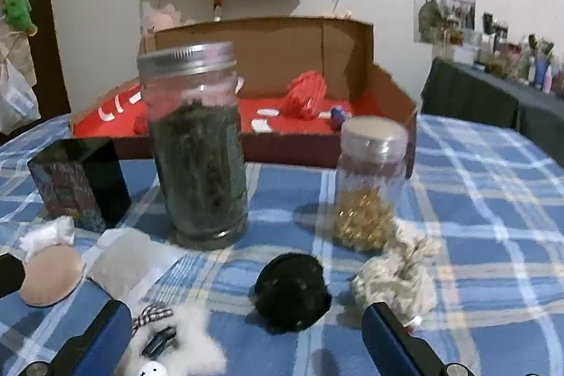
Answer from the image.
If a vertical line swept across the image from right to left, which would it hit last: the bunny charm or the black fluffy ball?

The bunny charm.

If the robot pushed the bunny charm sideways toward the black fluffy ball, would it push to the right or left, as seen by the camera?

Right.

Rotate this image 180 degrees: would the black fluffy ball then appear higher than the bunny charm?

No.

